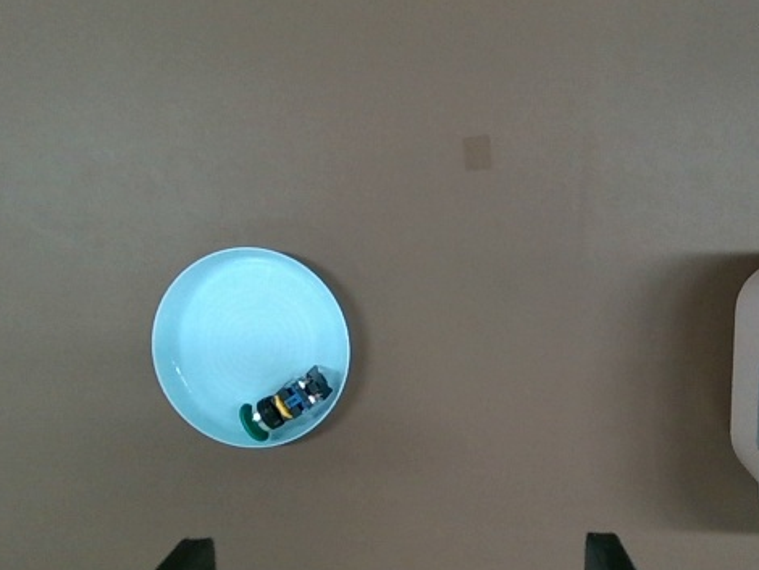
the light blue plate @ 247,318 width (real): 18.3 centimetres
